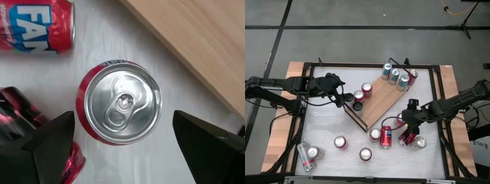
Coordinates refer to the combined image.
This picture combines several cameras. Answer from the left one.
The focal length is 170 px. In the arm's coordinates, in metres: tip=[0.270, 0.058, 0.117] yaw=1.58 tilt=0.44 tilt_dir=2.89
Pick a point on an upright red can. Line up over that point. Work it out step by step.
Upright red can: at (123, 105)
Spot straight below the gripper: (123, 118)
Error right in the picture ≈ 0.000 m
Error up in the picture ≈ 0.010 m
Picture right, in the arm's axes = (cos(yaw), sin(yaw)) = (cos(1.58), sin(1.58)) = (-0.009, 1.000)
Picture up, in the arm's axes = (-sin(yaw), cos(yaw)) = (-1.000, -0.009)
Move = error right · picture right + error up · picture up = 0.000 · (-0.009, 1.000) + 0.010 · (-1.000, -0.009) = (-0.010, 0.000) m
Goal = tip + move = (0.270, 0.058) + (-0.010, 0.000) = (0.260, 0.058) m
Length of the move = √((-0.010)² + 0.000²) = 0.010 m
Lined up before moving (within 0.02 m)? 0.010 < 0.02, so yes
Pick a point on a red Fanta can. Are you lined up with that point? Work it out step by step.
Red Fanta can: at (13, 25)
Spot straight below the gripper: (123, 118)
Error right in the picture ≈ -0.098 m
Error up in the picture ≈ 0.086 m
Picture right, in the arm's axes = (cos(yaw), sin(yaw)) = (cos(1.58), sin(1.58)) = (-0.009, 1.000)
Picture up, in the arm's axes = (-sin(yaw), cos(yaw)) = (-1.000, -0.009)
Move = error right · picture right + error up · picture up = -0.098 · (-0.009, 1.000) + 0.086 · (-1.000, -0.009) = (-0.085, -0.099) m
Goal = tip + move = (0.270, 0.058) + (-0.085, -0.099) = (0.185, -0.041) m
Length of the move = √((-0.085)² + (-0.099)²) = 0.130 m
Lined up (within 0.02 m)? 0.130 ≥ 0.02, so no
